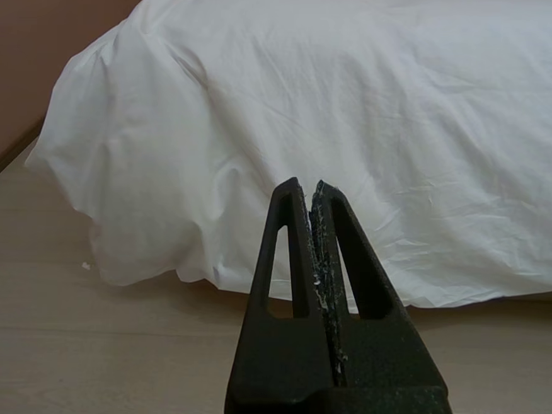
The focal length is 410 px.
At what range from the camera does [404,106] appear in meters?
0.548

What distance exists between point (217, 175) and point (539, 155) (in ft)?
1.492

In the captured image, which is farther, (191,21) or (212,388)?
(212,388)

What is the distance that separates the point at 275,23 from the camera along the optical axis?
568 millimetres

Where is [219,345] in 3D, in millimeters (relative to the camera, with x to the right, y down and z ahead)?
(-113, 279, 819)

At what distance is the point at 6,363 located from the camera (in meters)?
0.784

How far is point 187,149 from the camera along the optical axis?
59.5 centimetres

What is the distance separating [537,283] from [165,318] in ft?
2.314

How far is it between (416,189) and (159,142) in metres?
0.374

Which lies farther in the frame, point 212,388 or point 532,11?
point 212,388

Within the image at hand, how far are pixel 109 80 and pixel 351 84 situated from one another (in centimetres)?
33.5

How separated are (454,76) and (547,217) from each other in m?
0.249

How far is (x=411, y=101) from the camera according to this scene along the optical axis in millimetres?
545

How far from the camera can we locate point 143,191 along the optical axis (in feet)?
2.021

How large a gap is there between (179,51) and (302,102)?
187 millimetres

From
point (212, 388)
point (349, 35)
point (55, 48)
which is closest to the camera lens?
point (349, 35)

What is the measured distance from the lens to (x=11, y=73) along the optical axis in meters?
1.344

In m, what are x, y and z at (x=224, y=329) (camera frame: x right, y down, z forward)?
(-0.106, 0.255, 0.846)

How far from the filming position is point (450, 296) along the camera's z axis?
0.668m

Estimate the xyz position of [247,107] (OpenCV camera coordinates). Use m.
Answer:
(-0.039, -0.137, 0.563)

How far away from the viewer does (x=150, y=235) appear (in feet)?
2.179

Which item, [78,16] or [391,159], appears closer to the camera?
[391,159]

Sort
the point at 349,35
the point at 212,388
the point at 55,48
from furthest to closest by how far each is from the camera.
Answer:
the point at 55,48 > the point at 212,388 > the point at 349,35
